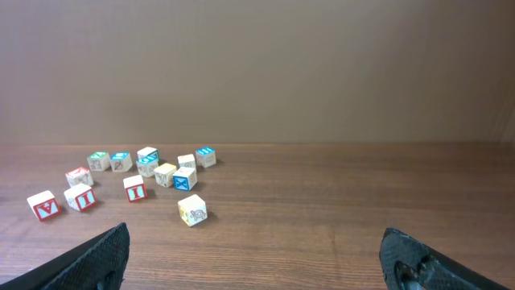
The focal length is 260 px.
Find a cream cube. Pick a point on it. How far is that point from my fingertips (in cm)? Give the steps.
Where the fingertips would meet: pixel (254, 240), depth ≈ 9.5 cm
Cream cube: pixel (165, 171), depth ≈ 46.8 cm
Forward = object depth - fingertip depth = 46.8 - 9.5 = 37.3 cm
Right of the fingertips ≈ -16.0 cm
Down from the fingertips ≈ 1.5 cm
Straight-line distance = √(forward² + right² + down²) = √(37.3² + (-16.0)² + 1.5²) = 40.6 cm
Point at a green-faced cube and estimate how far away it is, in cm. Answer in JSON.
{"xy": [99, 158], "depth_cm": 52.9}
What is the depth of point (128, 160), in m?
0.534
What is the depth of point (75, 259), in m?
0.068
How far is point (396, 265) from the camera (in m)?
0.085
